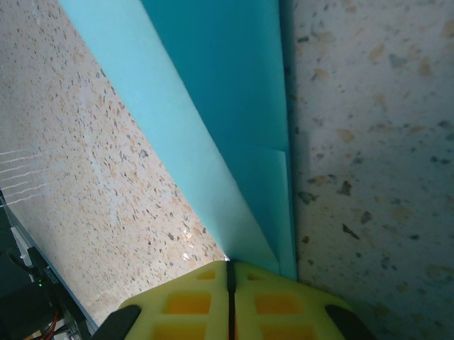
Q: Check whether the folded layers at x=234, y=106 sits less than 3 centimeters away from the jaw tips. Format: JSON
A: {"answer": false}
